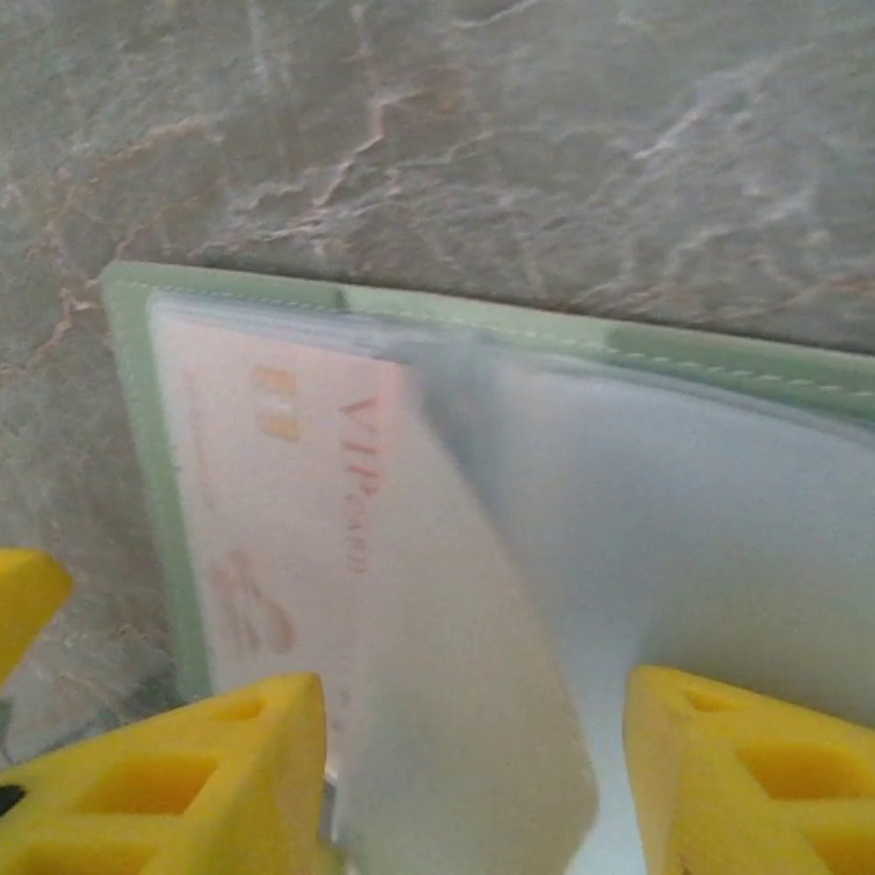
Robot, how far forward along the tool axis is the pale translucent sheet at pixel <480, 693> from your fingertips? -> About 0.011 m
